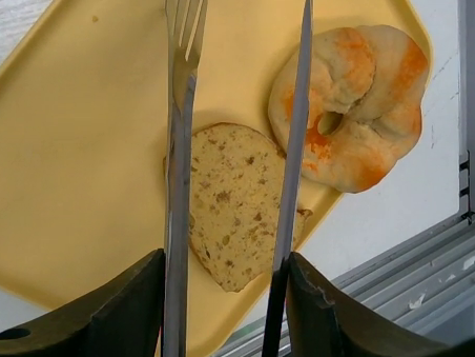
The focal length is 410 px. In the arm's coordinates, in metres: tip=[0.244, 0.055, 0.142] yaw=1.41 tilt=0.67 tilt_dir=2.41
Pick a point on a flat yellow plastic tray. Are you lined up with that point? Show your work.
Flat yellow plastic tray: at (22, 200)
Going straight down, the gripper lands at: (154, 180)
Error right in the picture ≈ -0.075 m
Error up in the picture ≈ -0.004 m
Picture right, in the arm's axes = (cos(yaw), sin(yaw)) = (cos(1.41), sin(1.41)) = (0.160, 0.987)
Picture up, in the arm's axes = (-sin(yaw), cos(yaw)) = (-0.987, 0.160)
Move = error right × picture right + error up × picture up = -0.075 × (0.160, 0.987) + (-0.004) × (-0.987, 0.160) = (-0.008, -0.075) m
New position = tip + move = (0.244, 0.055) + (-0.008, -0.075) = (0.236, -0.020) m
Length of the move = √((-0.008)² + (-0.075)²) = 0.075 m
Lined up (within 0.02 m)? 0.075 ≥ 0.02, so no
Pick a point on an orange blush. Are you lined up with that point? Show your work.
Orange blush: at (356, 58)
Going straight down, the gripper lands at: (154, 180)
Error right in the picture ≈ 0.118 m
Error up in the picture ≈ 0.073 m
Picture right, in the arm's axes = (cos(yaw), sin(yaw)) = (cos(1.41), sin(1.41)) = (0.160, 0.987)
Picture up, in the arm's axes = (-sin(yaw), cos(yaw)) = (-0.987, 0.160)
Move = error right × picture right + error up × picture up = 0.118 × (0.160, 0.987) + 0.073 × (-0.987, 0.160) = (-0.053, 0.128) m
New position = tip + move = (0.244, 0.055) + (-0.053, 0.128) = (0.191, 0.183) m
Length of the move = √((-0.053)² + 0.128²) = 0.139 m
Lined up (within 0.02 m)? 0.139 ≥ 0.02, so no
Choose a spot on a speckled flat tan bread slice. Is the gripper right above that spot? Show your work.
Speckled flat tan bread slice: at (227, 205)
Going straight down, the gripper lands at: (154, 180)
Error right in the picture ≈ 0.042 m
Error up in the picture ≈ -0.016 m
Picture right, in the arm's axes = (cos(yaw), sin(yaw)) = (cos(1.41), sin(1.41)) = (0.160, 0.987)
Picture up, in the arm's axes = (-sin(yaw), cos(yaw)) = (-0.987, 0.160)
Move = error right × picture right + error up × picture up = 0.042 × (0.160, 0.987) + (-0.016) × (-0.987, 0.160) = (0.023, 0.039) m
New position = tip + move = (0.244, 0.055) + (0.023, 0.039) = (0.267, 0.094) m
Length of the move = √(0.023² + 0.039²) = 0.045 m
Lined up (within 0.02 m)? 0.045 ≥ 0.02, so no
